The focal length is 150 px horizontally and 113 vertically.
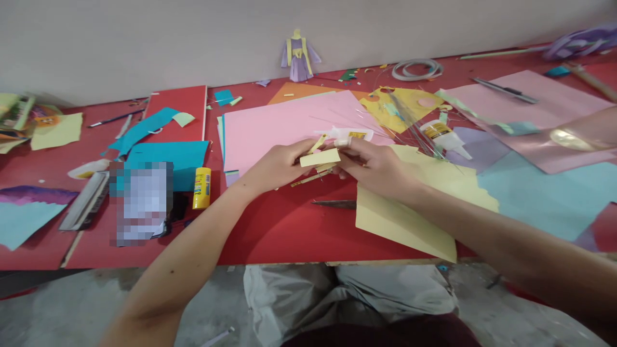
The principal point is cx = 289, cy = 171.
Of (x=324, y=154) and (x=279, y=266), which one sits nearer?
(x=324, y=154)

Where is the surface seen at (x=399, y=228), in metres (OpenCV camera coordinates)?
(0.141, 0.097, 0.194)

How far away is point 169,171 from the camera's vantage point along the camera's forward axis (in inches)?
10.32

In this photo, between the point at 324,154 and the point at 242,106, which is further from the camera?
the point at 242,106

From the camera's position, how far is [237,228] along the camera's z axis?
24.3 centimetres

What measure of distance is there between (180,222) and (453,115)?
22.13 inches

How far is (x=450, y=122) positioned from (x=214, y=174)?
47.2cm

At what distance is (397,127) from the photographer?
0.296m

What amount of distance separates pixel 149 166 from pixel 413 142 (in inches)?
18.72

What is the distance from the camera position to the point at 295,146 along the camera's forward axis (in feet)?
0.635

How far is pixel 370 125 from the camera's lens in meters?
0.301

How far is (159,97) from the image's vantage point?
404mm

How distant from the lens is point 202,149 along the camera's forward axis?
32.2cm

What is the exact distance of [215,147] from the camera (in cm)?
32.9

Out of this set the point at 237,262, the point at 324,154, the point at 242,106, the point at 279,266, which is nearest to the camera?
the point at 324,154

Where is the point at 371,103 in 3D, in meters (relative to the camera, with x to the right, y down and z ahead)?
(0.178, -0.198, 0.330)

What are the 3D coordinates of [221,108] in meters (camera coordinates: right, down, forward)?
(-0.172, -0.214, 0.382)

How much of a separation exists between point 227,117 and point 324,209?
34.6cm

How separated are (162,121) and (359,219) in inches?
19.20

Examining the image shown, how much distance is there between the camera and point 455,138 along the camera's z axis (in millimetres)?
250

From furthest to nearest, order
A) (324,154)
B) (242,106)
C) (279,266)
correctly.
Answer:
1. (242,106)
2. (279,266)
3. (324,154)

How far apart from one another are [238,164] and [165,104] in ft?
1.062
